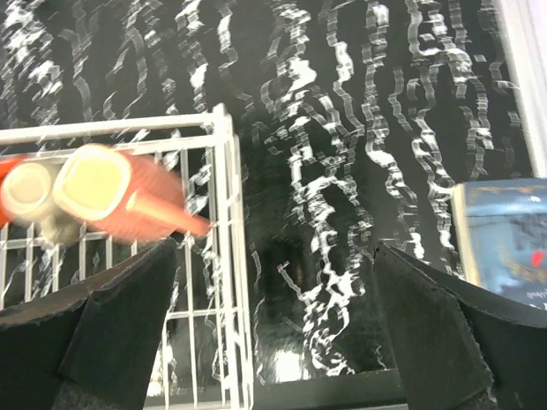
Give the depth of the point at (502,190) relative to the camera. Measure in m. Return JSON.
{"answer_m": 0.372}
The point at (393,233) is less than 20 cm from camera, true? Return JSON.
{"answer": false}
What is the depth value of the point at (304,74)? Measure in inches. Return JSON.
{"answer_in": 16.5}
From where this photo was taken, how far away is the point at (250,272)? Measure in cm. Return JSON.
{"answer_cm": 38.0}
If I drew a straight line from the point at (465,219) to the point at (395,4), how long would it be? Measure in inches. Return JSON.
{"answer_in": 11.1}
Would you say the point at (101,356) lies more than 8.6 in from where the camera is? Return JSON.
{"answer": false}
